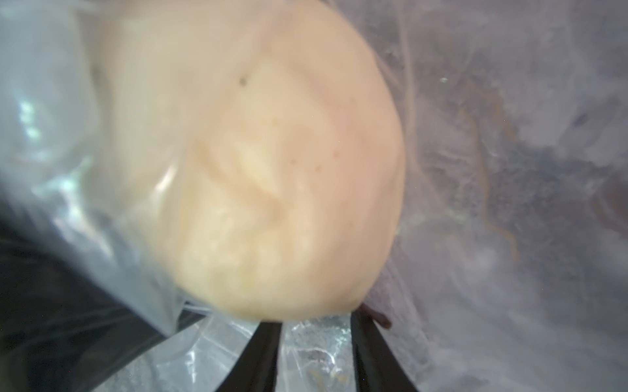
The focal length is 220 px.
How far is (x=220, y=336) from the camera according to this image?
12.1cm

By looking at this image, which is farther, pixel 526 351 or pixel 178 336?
pixel 178 336

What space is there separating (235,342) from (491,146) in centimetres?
15.1

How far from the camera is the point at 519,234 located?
90 millimetres

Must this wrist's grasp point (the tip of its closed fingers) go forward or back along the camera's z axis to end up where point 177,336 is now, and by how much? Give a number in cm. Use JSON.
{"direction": "forward", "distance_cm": 3.1}

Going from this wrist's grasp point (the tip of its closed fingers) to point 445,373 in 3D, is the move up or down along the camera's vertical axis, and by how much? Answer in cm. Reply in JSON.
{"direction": "down", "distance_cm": 2.7}

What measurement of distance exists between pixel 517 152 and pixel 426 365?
0.096 metres

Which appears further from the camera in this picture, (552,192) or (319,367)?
(319,367)

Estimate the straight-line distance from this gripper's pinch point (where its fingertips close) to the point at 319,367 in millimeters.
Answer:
37

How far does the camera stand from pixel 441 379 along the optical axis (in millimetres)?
102

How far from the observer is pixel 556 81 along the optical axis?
83mm

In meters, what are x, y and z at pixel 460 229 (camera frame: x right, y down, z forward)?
(0.062, 0.015, 0.094)

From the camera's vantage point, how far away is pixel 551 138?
85 millimetres

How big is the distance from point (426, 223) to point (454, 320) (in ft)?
0.141

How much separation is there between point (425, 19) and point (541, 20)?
1.61 inches

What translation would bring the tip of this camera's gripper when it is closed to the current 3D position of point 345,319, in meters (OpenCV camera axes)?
(0.014, 0.007, 0.012)

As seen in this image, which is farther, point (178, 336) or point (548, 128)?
point (178, 336)

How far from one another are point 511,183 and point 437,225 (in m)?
0.032

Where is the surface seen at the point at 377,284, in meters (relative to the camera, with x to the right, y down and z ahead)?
(0.029, 0.040, 0.103)

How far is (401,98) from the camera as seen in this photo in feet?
0.305

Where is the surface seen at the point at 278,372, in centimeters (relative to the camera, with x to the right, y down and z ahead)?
(-1.9, 9.0, 11.7)

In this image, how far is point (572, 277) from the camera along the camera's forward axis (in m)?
0.088

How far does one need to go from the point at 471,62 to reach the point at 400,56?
0.027m

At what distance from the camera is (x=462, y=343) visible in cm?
9.8

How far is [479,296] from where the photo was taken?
9.5 cm
